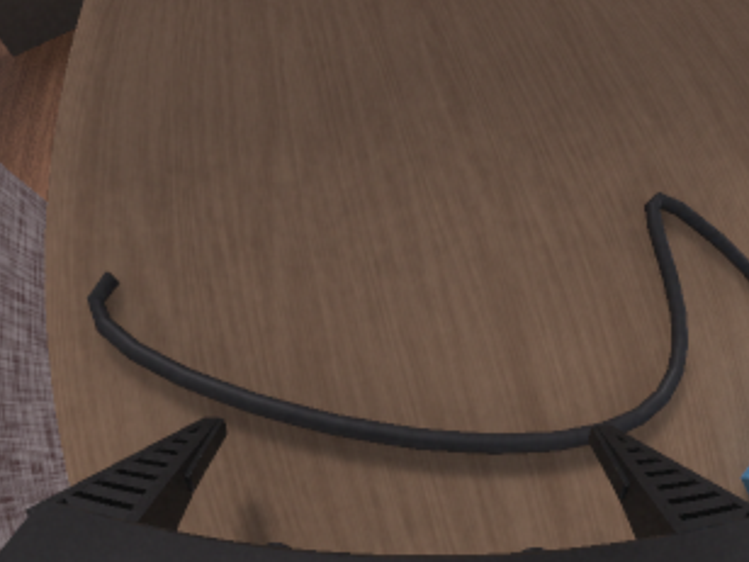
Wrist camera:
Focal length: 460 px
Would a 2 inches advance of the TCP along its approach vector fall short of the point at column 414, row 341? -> No.
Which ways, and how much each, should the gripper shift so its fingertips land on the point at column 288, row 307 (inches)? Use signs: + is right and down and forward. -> [-1.4, -0.9, +1.3]
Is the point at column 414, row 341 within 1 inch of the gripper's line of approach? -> Yes.
